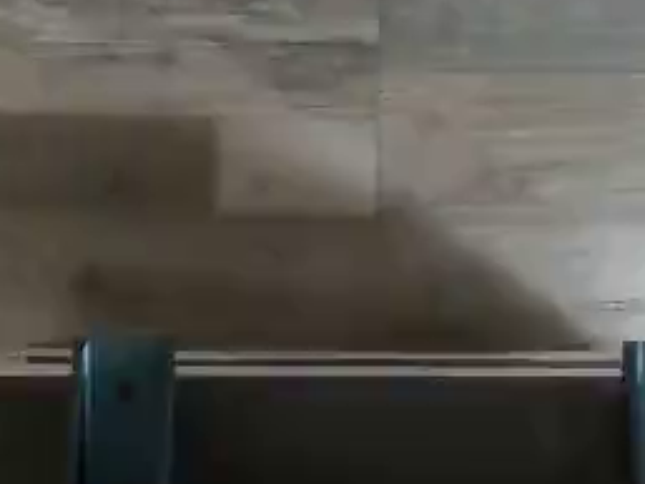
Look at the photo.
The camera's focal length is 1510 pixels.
Checking: how far is the point at (239,327) from my camera right now? Answer: About 99.9cm
Checking: how far is the point at (332,432) from my camera right now? Answer: About 63.1cm
Checking: how far is the point at (435,377) from my camera right now? Answer: About 63.4cm
Checking: how far is the point at (417,482) from my camera right now? Answer: About 63.2cm
Checking: how far is the point at (340,287) from my camera right now? Answer: About 99.7cm
Checking: how far is the point at (397,94) from my camera right now? Answer: About 98.9cm
What's the depth to the point at (503,405)? Answer: About 63.2cm
How far do you reckon the point at (503,405) is from the point at (239,327)? Answer: About 38.9cm
